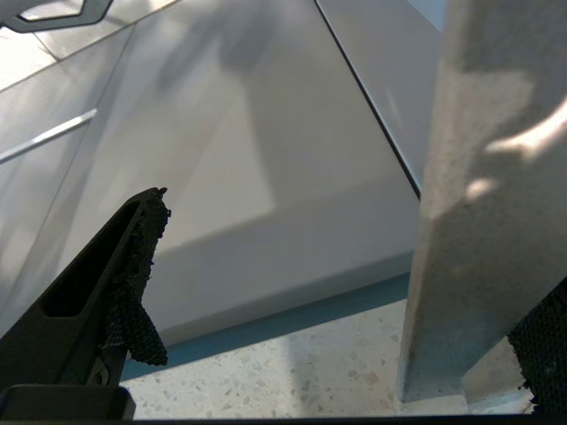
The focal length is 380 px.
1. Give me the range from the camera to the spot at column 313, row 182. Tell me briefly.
Close to 24.4cm.
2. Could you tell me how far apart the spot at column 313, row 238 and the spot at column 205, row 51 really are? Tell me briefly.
Roughly 35.1cm in a straight line.
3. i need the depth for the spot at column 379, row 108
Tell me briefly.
About 26.7cm from the camera.
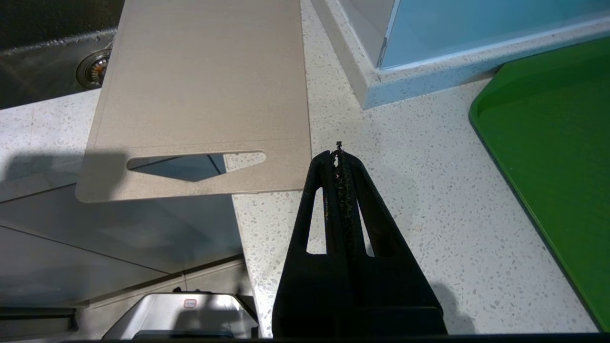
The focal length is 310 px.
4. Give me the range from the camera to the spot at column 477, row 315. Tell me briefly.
Close to 29.5cm.
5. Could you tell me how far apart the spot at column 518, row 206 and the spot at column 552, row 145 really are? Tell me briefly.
Roughly 10.0cm in a straight line.
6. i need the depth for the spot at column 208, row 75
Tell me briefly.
About 40.5cm from the camera.
